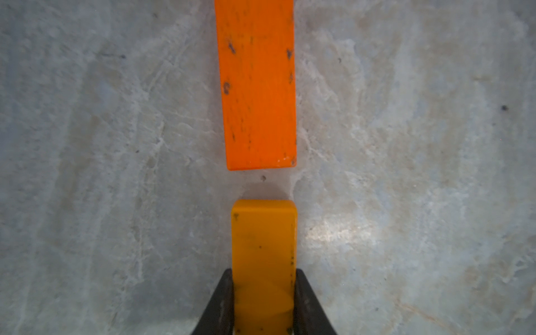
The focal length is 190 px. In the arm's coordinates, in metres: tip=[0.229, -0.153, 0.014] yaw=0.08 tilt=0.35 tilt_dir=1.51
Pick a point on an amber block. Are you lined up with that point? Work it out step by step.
Amber block: at (264, 232)
Going straight down, the gripper lands at: (264, 276)
Offset right in the picture ≈ -0.001 m
Offset up in the picture ≈ 0.028 m
Picture right, in the arm's axes = (cos(yaw), sin(yaw)) = (cos(0.08), sin(0.08)) = (0.997, 0.080)
Picture up, in the arm's axes = (-sin(yaw), cos(yaw)) = (-0.080, 0.997)
Move = offset right × picture right + offset up × picture up = -0.001 × (0.997, 0.080) + 0.028 × (-0.080, 0.997) = (-0.003, 0.028) m
Target = tip + move = (0.229, -0.153) + (-0.003, 0.028) = (0.226, -0.125) m
Distance to move = √((-0.003)² + 0.028²) = 0.028 m
Lined up (within 0.02 m)? 0.028 ≥ 0.02, so no
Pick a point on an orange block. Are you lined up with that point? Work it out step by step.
Orange block: at (258, 86)
Going straight down, the gripper lands at: (264, 276)
Offset right in the picture ≈ -0.002 m
Offset up in the picture ≈ 0.082 m
Picture right, in the arm's axes = (cos(yaw), sin(yaw)) = (cos(0.08), sin(0.08)) = (0.997, 0.080)
Picture up, in the arm's axes = (-sin(yaw), cos(yaw)) = (-0.080, 0.997)
Move = offset right × picture right + offset up × picture up = -0.002 × (0.997, 0.080) + 0.082 × (-0.080, 0.997) = (-0.009, 0.082) m
Target = tip + move = (0.229, -0.153) + (-0.009, 0.082) = (0.220, -0.071) m
Distance to move = √((-0.009)² + 0.082²) = 0.082 m
Lined up (within 0.02 m)? 0.082 ≥ 0.02, so no
